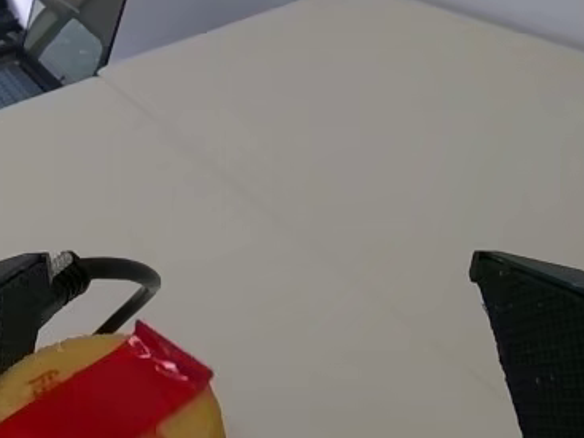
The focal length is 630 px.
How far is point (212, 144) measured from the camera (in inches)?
21.69

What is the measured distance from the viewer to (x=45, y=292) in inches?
3.73

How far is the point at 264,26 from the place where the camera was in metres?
0.760

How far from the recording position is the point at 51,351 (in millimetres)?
72

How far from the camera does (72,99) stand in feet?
2.077

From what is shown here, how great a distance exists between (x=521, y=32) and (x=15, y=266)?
69.1 cm

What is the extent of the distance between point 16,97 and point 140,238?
56.6cm

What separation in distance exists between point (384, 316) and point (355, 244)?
0.219 feet

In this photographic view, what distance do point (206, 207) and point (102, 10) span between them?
49.1 centimetres

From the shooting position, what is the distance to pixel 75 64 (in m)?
0.877

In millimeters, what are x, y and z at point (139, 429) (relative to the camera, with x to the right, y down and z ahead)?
(-16, 22, 65)

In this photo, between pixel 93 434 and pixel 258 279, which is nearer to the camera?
pixel 93 434

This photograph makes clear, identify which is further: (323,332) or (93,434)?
(323,332)

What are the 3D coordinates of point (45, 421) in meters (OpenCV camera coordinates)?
(-0.026, 0.021, 0.063)

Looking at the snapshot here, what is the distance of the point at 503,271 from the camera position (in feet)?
0.337

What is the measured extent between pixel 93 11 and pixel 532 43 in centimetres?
55.9

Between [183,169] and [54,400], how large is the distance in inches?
18.21

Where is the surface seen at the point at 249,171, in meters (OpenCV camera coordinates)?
(-0.036, -0.039, 0.514)

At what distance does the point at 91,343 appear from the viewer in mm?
73

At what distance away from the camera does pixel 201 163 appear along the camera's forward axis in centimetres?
52.8
